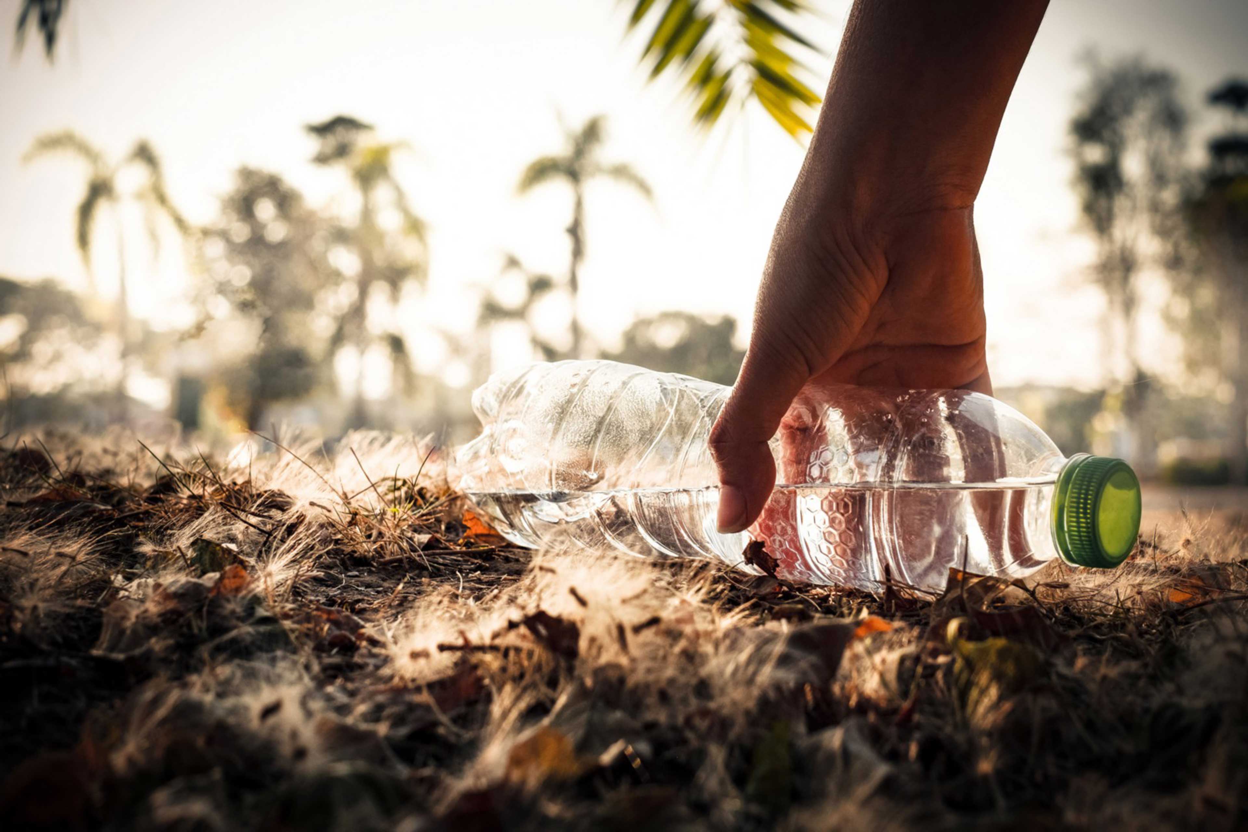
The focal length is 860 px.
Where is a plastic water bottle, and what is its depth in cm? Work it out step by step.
Position in the image: (820, 495)
Opposite edges: (461, 450), (1139, 510)
Size in pixels = √((1139 - 461)² + (510 - 450)²) = 681 px
True size ≈ 22.9 cm
Depth = focal length · true size / size in pixels = 860 · 22.9 / 681 = 28.9 cm
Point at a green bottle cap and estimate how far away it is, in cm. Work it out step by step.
Position in the image: (1096, 512)
Opposite edges: (1093, 565), (1097, 457)
Size in pixels = √((1097 - 1093)² + (565 - 457)²) = 108 px
True size ≈ 2.7 cm
Depth = focal length · true size / size in pixels = 860 · 2.7 / 108 = 21.5 cm
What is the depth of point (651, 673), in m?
0.150
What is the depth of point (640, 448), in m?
0.347
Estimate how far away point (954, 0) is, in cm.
22.6
